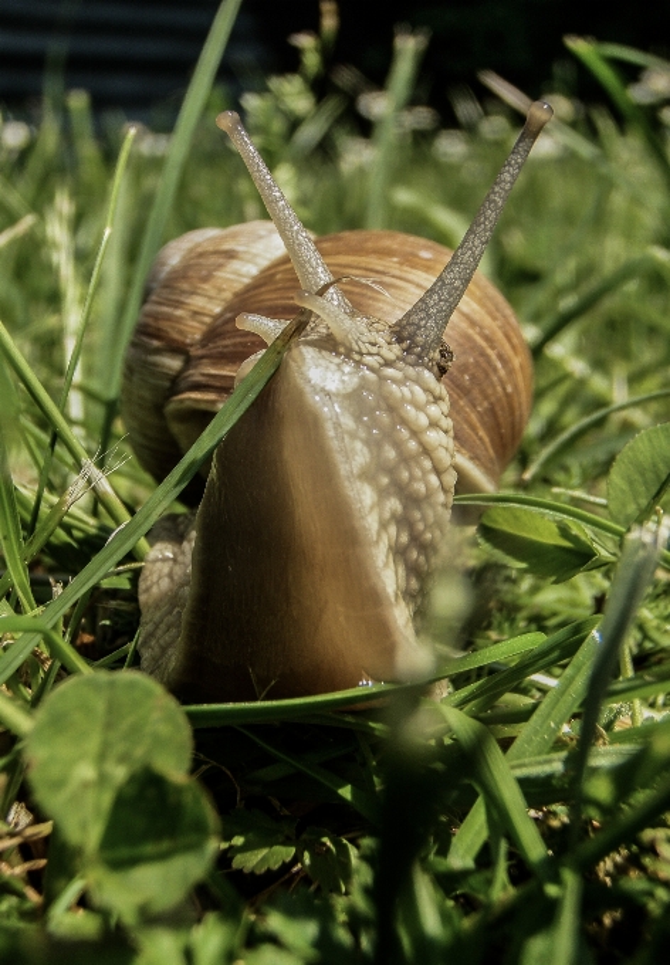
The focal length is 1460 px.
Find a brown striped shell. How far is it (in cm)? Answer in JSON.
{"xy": [268, 284], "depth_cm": 15.5}
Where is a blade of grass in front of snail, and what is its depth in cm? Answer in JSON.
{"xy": [176, 473], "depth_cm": 12.5}
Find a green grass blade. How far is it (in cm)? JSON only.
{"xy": [83, 317], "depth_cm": 14.5}
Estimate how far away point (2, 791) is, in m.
0.115
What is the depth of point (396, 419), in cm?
13.9
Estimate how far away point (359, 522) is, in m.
0.130
